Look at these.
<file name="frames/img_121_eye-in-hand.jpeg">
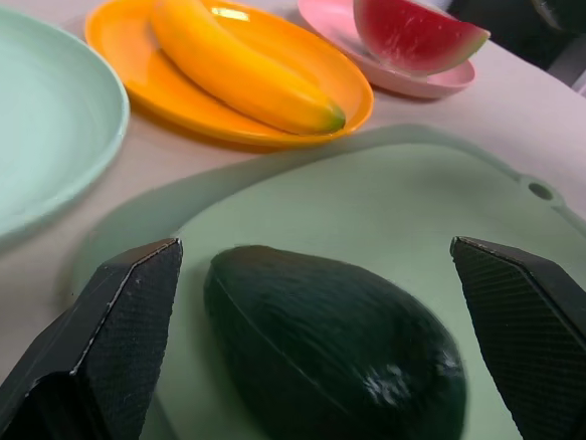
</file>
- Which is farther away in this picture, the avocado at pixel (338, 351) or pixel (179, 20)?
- Pixel (179, 20).
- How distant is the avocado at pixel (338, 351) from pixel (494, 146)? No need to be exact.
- 31 cm.
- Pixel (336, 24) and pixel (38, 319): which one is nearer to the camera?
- Pixel (38, 319).
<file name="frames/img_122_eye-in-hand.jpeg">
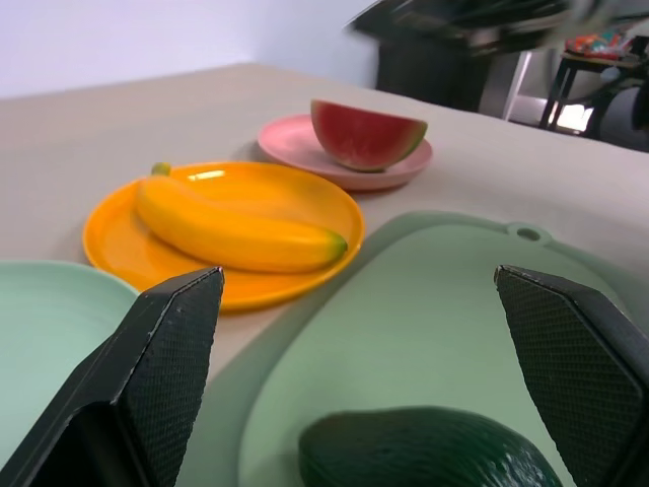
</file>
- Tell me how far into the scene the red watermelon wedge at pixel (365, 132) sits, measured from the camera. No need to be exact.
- 41 cm.
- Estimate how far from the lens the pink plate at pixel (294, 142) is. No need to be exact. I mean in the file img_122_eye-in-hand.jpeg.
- 47 cm.
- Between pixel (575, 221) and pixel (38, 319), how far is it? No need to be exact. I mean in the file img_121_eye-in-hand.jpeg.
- 33 cm.
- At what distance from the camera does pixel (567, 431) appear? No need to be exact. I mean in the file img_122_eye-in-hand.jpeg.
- 7 cm.
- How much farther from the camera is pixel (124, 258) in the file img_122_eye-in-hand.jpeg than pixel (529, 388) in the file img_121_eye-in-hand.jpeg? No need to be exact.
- 19 cm.
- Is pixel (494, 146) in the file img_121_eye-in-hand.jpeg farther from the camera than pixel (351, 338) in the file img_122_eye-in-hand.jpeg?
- Yes.
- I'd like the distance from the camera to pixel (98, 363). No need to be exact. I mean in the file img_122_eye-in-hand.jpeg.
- 6 cm.
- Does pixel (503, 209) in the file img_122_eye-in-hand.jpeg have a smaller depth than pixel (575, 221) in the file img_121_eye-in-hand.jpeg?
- No.
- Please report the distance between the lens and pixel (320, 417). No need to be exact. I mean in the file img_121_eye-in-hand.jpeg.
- 9 cm.
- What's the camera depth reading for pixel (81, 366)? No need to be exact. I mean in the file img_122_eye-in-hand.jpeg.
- 6 cm.
